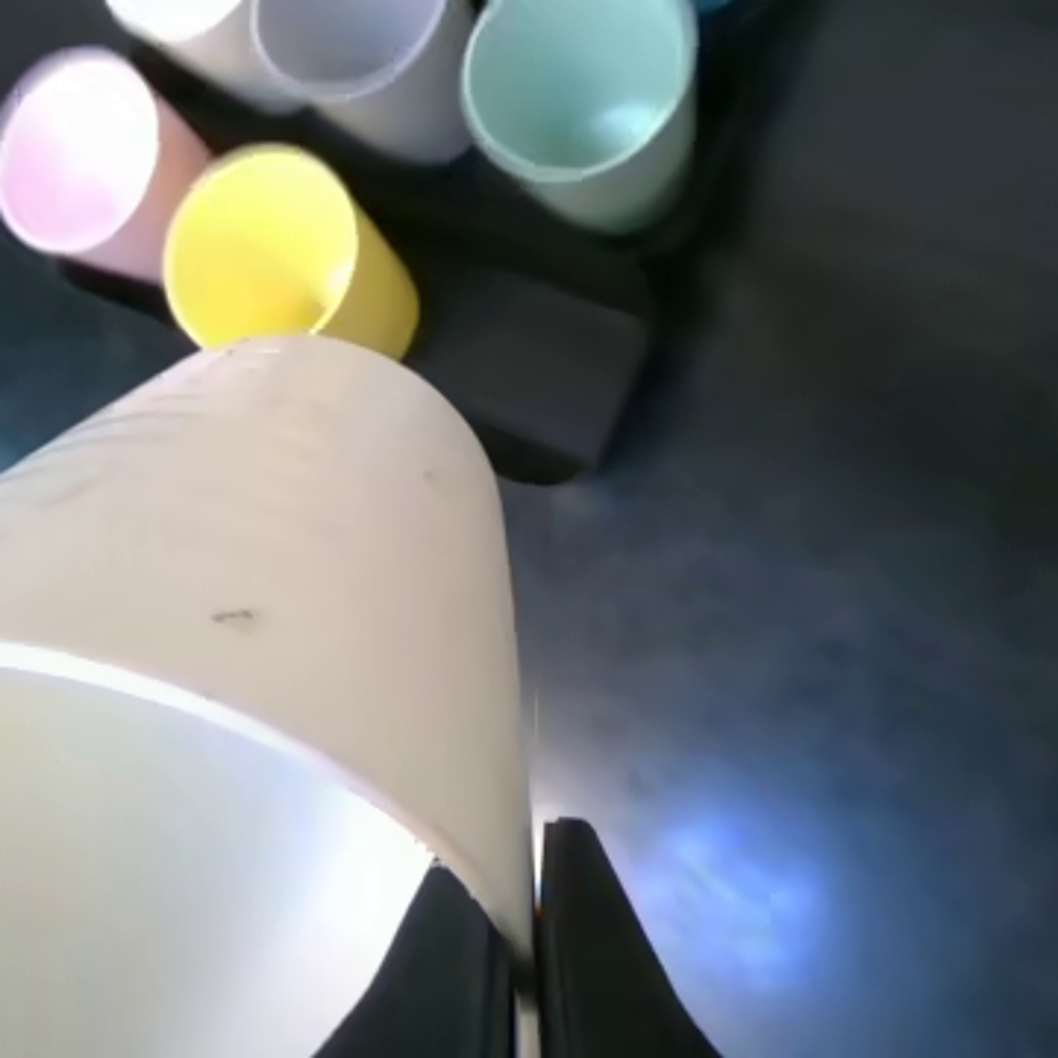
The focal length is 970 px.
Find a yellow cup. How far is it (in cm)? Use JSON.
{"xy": [283, 265], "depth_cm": 36.1}
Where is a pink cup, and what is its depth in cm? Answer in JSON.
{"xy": [101, 160], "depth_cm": 37.2}
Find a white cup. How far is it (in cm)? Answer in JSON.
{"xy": [362, 57], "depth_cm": 33.1}
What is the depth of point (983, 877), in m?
0.33
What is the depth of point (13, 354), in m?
0.47
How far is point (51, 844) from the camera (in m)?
0.11
